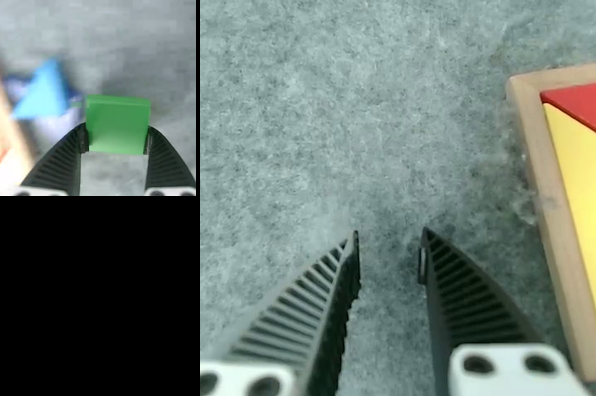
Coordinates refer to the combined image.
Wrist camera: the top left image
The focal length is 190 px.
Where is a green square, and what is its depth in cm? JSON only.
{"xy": [117, 122], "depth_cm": 11.1}
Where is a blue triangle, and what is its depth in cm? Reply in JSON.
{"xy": [40, 94], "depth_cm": 11.0}
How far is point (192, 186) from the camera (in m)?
0.080
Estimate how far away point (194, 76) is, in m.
0.118
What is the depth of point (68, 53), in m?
0.115
